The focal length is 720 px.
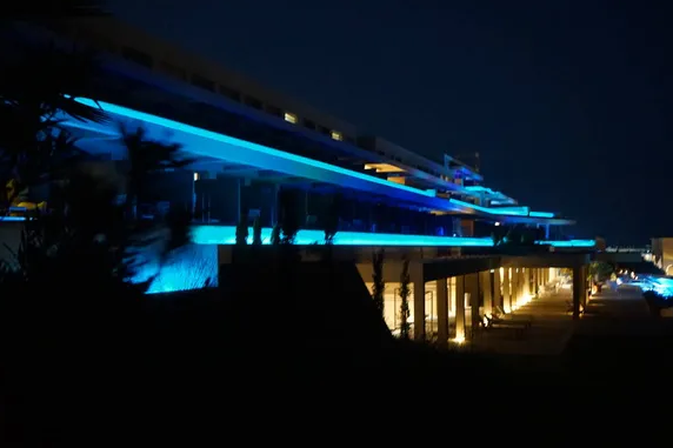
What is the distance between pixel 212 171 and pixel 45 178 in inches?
586

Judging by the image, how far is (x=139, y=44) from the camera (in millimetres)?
24615

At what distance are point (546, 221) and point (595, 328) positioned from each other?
56634mm

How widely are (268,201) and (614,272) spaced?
5347 cm

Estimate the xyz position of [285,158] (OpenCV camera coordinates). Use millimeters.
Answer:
(-1465, -1886, 20713)

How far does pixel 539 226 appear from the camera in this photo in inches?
3110

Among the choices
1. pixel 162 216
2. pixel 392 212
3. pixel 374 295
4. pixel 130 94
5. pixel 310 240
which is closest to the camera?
pixel 162 216

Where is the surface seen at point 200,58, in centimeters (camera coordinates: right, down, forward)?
(-535, -653, 2852)

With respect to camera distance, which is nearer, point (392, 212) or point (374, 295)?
point (374, 295)

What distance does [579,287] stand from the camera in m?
28.4

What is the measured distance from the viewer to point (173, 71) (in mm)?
26690

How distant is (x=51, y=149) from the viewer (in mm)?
5266

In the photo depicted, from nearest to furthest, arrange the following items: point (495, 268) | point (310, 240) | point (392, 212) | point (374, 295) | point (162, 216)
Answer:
1. point (162, 216)
2. point (374, 295)
3. point (310, 240)
4. point (495, 268)
5. point (392, 212)

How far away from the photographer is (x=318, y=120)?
39080mm

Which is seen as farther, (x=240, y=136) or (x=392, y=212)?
(x=392, y=212)

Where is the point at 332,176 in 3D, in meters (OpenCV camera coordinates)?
(-0.14, -1.60, 24.65)

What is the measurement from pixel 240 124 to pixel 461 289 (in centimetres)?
1034

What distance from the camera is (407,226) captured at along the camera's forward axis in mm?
38706

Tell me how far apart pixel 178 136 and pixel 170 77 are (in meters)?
8.42

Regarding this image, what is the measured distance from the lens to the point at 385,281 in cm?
1638

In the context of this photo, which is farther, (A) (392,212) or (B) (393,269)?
(A) (392,212)

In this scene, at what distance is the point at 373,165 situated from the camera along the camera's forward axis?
40.4m

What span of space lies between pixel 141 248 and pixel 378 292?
6.42 metres
